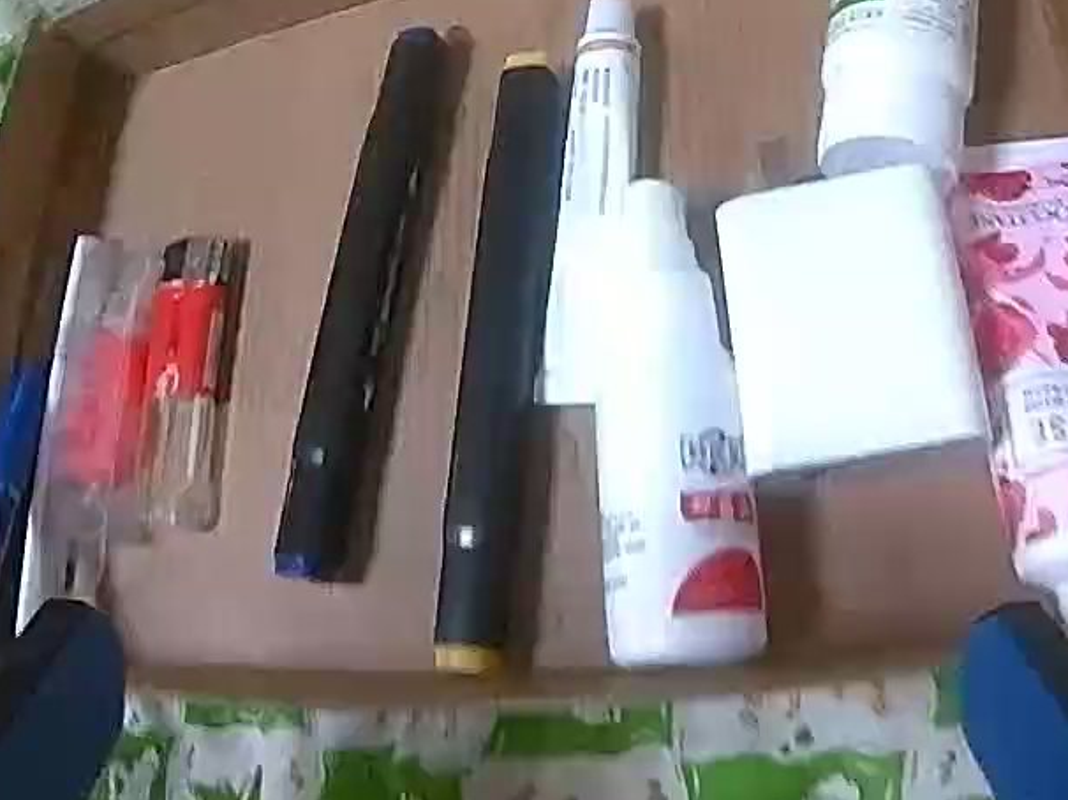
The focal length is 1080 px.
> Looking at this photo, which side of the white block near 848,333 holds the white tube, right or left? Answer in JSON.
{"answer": "left"}
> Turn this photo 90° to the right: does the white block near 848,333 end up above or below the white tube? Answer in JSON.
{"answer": "below"}
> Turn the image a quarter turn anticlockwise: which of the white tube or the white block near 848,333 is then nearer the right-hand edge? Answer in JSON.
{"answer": "the white block"}
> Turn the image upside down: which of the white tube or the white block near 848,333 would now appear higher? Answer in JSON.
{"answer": "the white block"}
